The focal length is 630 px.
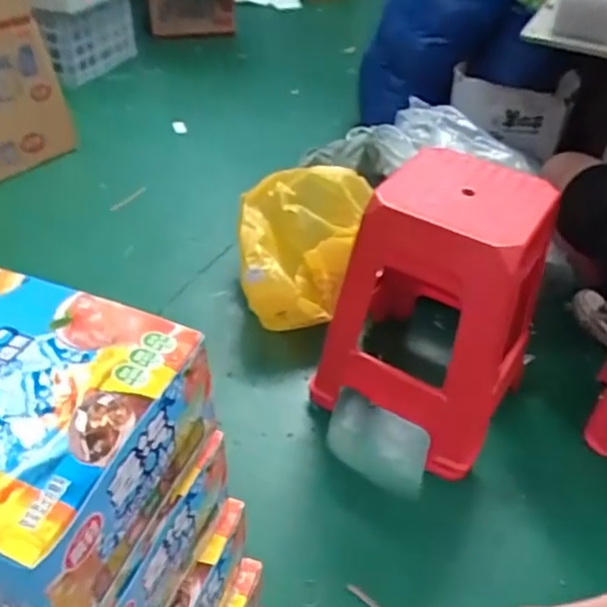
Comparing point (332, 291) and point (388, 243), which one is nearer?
point (388, 243)

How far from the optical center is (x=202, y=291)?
5.199 feet

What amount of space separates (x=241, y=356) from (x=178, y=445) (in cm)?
105.4

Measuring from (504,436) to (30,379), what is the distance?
1.193m

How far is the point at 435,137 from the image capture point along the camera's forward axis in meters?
1.736

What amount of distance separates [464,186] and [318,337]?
1.826 ft

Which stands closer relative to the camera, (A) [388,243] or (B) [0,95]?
(A) [388,243]

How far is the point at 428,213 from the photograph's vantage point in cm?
102.8

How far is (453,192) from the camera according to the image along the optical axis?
1075 millimetres

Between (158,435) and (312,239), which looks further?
(312,239)

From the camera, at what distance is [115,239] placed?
77.20 inches

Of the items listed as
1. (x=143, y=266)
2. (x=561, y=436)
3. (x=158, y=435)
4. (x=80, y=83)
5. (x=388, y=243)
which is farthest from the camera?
(x=80, y=83)

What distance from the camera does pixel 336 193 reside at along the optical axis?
148.1cm

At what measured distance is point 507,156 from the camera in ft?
5.570

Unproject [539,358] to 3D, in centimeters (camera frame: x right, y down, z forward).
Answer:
(55.1, 12.9, 147.5)

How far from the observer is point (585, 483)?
126.2cm

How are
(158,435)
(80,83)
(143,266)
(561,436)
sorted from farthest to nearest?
1. (80,83)
2. (143,266)
3. (561,436)
4. (158,435)

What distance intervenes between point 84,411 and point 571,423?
4.168 ft

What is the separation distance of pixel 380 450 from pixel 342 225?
1.724 ft

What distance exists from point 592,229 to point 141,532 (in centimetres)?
116.3

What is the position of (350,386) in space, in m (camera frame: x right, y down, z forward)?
(0.096, 0.170, 1.285)

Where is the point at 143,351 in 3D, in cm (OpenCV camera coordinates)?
(-8.9, 2.7, 35.0)

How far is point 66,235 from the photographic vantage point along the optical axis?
194.3cm
